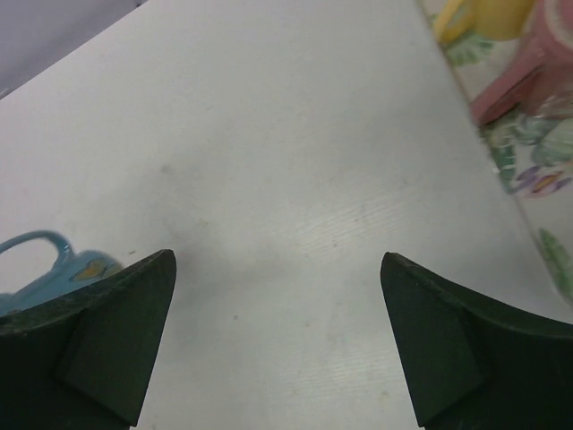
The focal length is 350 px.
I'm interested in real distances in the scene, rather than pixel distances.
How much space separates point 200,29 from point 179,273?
0.331m

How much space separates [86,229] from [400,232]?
1.483ft

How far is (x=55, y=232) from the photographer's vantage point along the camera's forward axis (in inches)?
21.82

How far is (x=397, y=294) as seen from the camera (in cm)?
12.7

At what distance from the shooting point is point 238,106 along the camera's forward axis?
44.7 centimetres

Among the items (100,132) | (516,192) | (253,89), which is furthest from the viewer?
(100,132)

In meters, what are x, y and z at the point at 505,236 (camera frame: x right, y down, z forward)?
(0.210, 0.021, 0.332)

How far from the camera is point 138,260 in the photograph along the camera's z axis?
1.611ft

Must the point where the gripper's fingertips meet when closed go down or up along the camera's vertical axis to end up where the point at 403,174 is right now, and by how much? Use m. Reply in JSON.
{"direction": "up", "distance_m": 0.060}

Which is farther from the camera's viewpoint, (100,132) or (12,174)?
(12,174)

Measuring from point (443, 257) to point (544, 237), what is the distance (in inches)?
3.45

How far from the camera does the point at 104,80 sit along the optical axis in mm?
535

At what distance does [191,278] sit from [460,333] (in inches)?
16.22

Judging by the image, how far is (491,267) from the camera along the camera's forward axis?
0.335 m

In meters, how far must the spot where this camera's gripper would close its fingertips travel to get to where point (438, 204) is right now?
0.261

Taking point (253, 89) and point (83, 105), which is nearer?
point (253, 89)

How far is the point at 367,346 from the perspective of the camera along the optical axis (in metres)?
0.372

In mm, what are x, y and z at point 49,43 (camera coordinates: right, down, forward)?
(-378, -273, 560)

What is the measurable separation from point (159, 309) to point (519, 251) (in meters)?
0.331

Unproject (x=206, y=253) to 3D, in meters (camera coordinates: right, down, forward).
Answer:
(-0.100, 0.050, 0.451)

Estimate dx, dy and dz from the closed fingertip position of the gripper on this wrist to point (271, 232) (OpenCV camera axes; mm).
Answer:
(-13, 4, 270)

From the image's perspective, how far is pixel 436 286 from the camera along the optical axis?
3.94 inches

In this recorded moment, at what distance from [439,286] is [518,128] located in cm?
30.6

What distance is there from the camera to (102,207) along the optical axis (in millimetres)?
521

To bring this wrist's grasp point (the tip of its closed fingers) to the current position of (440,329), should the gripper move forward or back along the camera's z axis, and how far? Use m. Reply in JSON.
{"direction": "back", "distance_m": 0.056}

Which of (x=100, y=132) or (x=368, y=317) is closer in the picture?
(x=368, y=317)

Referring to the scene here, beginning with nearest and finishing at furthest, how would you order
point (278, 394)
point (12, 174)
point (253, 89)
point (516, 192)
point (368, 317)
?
point (516, 192)
point (368, 317)
point (278, 394)
point (253, 89)
point (12, 174)
